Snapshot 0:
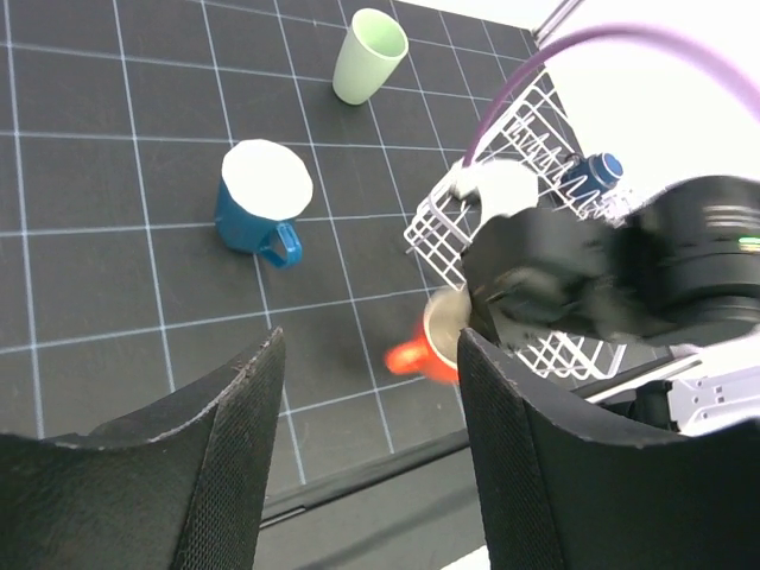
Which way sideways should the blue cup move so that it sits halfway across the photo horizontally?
right
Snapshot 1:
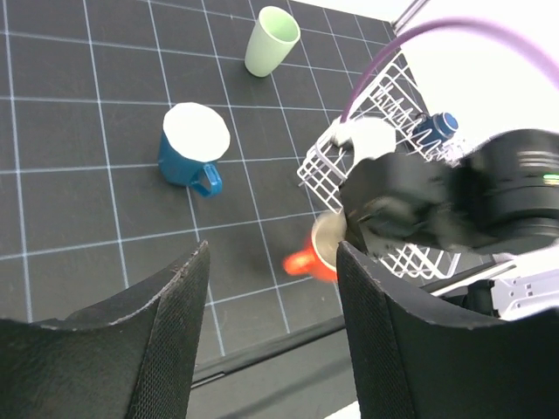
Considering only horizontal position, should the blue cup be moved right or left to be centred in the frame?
right
